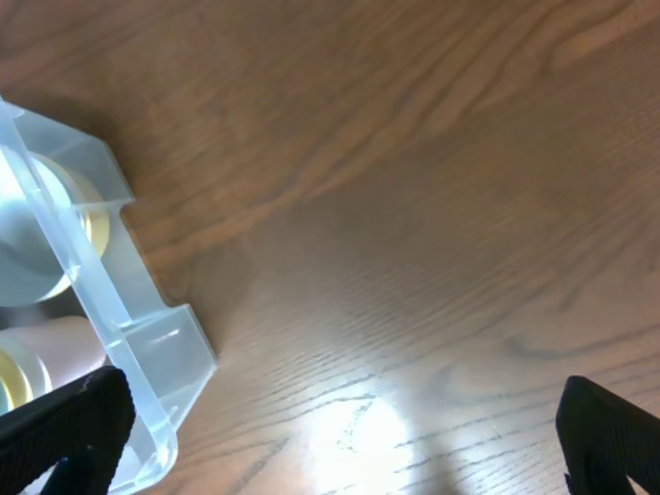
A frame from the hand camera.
The distance from the camera to pixel (x=161, y=105) is 15.1 inches.
Pixel (x=289, y=290) has a depth from the camera of 15.3 inches.
Looking through the camera, pixel (x=488, y=35) is about 13.7 inches away.
From the lens, pixel (x=252, y=286) is about 15.4 inches away.
The range from the camera to pixel (x=385, y=228) is 14.7 inches.
The estimated depth of pixel (x=131, y=121) from the camera is 15.3 inches.
